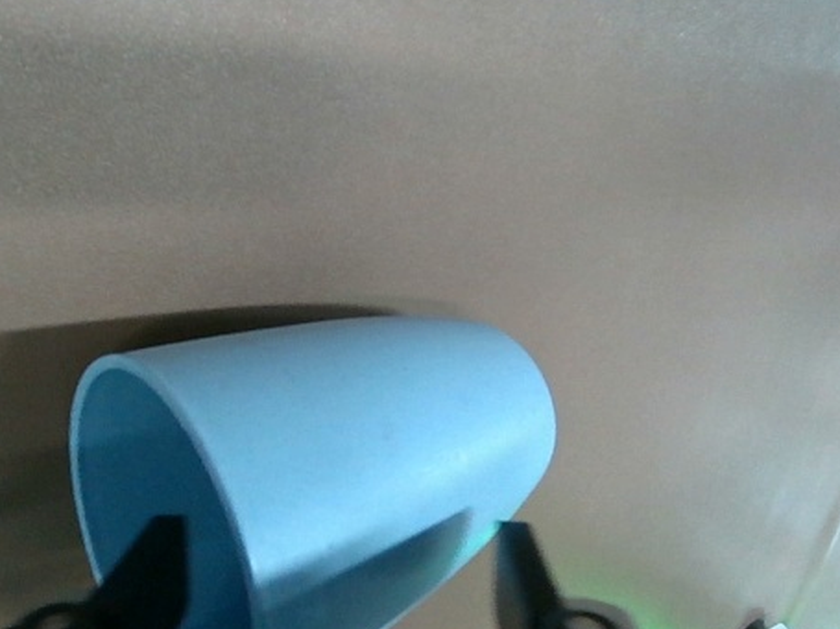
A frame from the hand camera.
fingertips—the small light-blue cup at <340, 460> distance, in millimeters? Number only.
54
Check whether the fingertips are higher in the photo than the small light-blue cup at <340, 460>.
no
